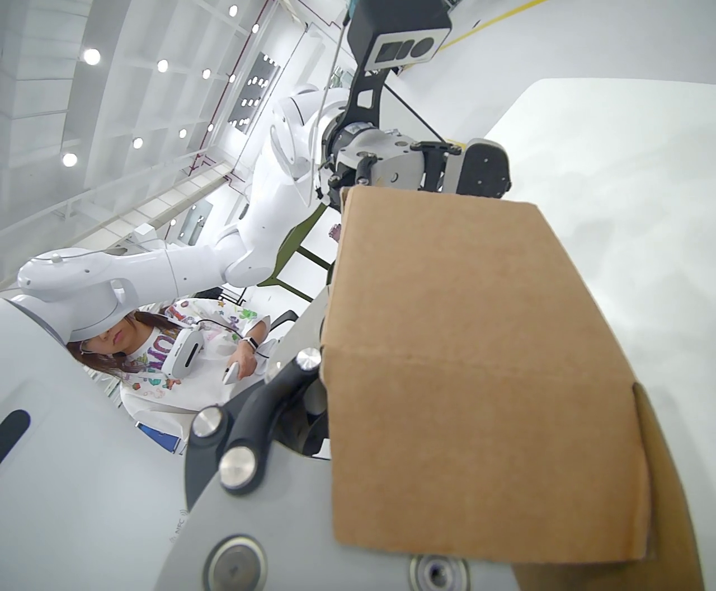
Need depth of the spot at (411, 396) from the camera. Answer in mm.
62 millimetres.
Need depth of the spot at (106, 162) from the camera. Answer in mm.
4485 millimetres.
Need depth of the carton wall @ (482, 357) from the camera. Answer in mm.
67 millimetres.
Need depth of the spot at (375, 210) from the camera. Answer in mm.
109 millimetres.
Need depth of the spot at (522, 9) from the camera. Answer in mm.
1788 millimetres.
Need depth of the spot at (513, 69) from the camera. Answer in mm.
1549 millimetres.
